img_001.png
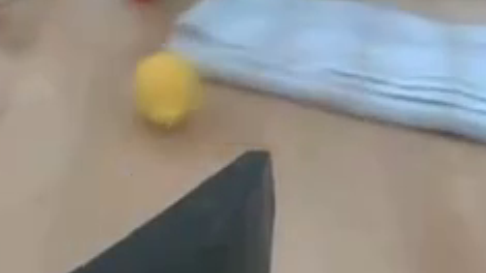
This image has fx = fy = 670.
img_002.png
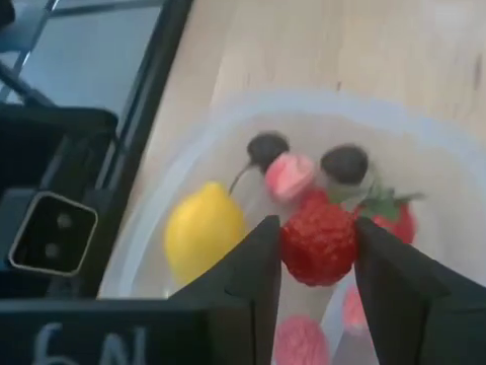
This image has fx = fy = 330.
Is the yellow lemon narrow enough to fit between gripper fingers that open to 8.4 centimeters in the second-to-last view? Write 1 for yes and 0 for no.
1
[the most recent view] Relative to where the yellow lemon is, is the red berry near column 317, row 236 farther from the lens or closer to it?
closer
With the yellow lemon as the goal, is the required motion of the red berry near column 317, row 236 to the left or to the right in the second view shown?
left
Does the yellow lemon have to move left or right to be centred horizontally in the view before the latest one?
right
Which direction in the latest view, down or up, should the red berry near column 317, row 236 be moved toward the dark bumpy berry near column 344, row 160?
up
